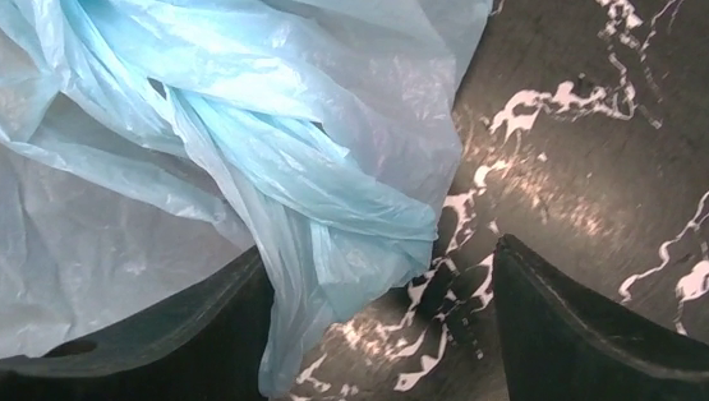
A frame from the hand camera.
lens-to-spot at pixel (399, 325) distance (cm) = 25.6
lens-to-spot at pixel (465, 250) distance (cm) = 25.1
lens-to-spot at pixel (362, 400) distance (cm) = 25.8
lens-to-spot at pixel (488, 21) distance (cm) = 25.3
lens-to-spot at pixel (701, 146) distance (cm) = 23.2
